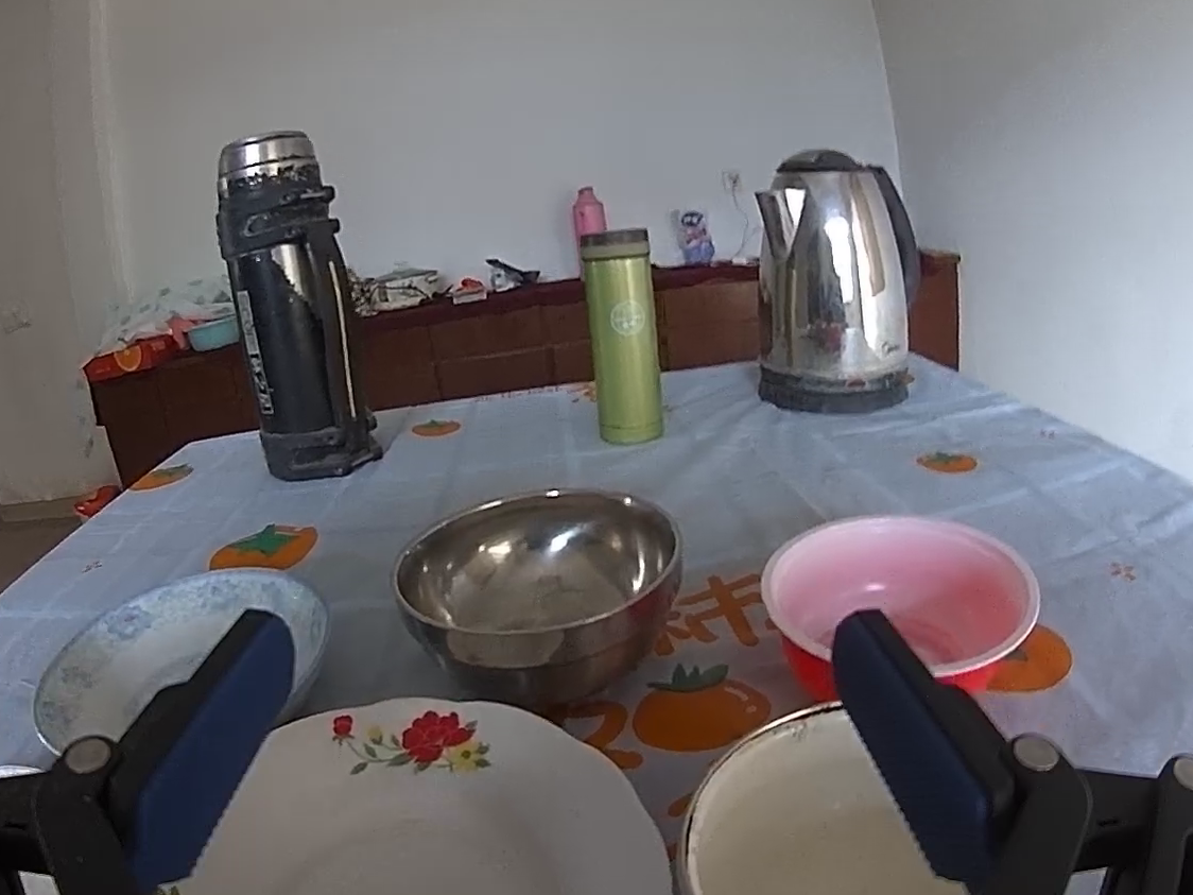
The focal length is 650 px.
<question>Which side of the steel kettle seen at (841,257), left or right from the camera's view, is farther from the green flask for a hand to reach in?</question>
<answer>Right.</answer>
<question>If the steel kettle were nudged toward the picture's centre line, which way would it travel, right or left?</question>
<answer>Left.</answer>
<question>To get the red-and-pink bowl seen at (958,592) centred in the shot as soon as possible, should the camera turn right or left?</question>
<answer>Right.</answer>
